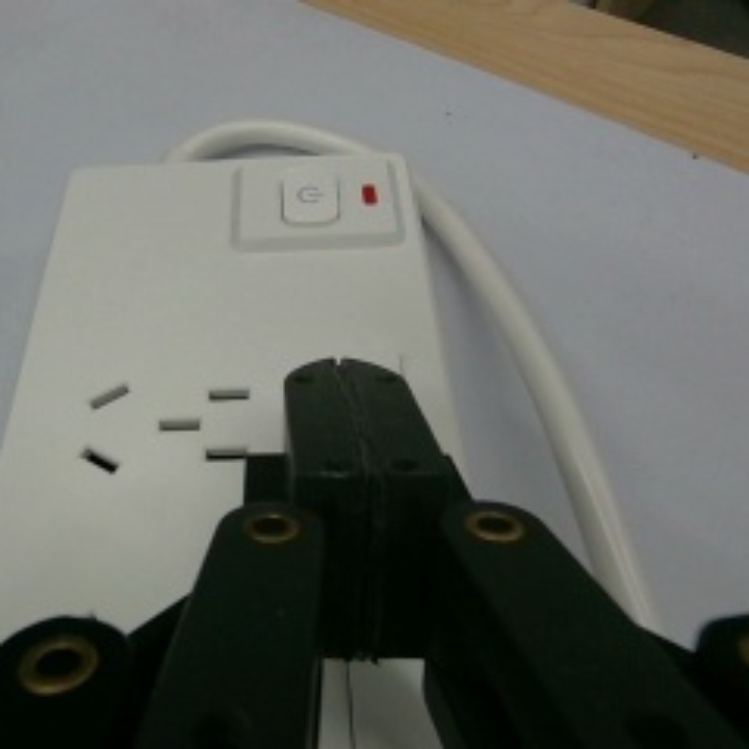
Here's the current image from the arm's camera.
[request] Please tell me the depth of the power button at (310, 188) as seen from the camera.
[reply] about 6.2 inches
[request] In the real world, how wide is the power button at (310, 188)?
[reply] about 0.5 inches
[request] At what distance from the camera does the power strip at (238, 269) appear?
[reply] about 5.8 inches
